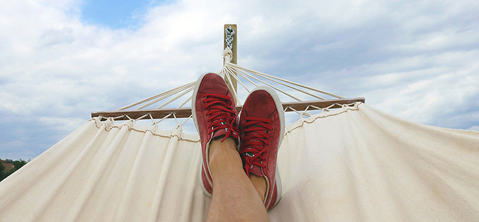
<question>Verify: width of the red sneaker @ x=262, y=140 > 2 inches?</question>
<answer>yep</answer>
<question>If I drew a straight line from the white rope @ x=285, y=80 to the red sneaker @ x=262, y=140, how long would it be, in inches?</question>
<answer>~21.1 inches</answer>
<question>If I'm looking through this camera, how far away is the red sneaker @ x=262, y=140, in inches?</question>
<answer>~25.1 inches</answer>
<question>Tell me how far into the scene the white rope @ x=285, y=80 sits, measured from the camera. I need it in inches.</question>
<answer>~44.6 inches</answer>
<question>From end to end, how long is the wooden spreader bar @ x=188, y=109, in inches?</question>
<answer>~32.3 inches</answer>
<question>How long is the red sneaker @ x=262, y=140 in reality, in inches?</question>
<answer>~9.8 inches</answer>
